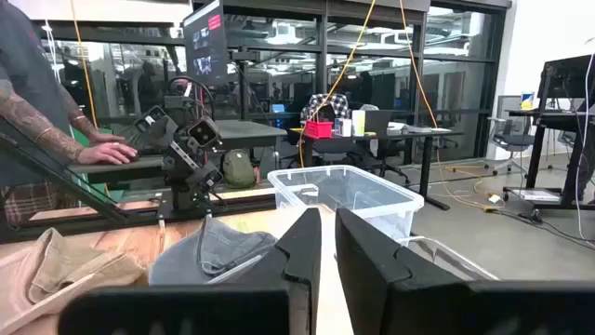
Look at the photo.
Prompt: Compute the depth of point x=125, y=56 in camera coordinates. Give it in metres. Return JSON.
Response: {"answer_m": 3.51}

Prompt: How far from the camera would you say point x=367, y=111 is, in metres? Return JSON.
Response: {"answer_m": 2.71}

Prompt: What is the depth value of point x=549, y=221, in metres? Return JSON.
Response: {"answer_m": 2.81}

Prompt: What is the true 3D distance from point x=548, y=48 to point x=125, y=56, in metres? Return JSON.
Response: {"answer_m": 5.85}

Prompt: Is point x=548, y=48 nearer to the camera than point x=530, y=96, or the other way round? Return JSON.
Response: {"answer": "point x=530, y=96"}

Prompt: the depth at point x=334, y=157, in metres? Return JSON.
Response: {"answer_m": 4.03}

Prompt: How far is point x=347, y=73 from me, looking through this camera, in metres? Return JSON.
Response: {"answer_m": 4.29}

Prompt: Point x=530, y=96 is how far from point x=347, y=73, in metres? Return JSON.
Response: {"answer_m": 2.18}

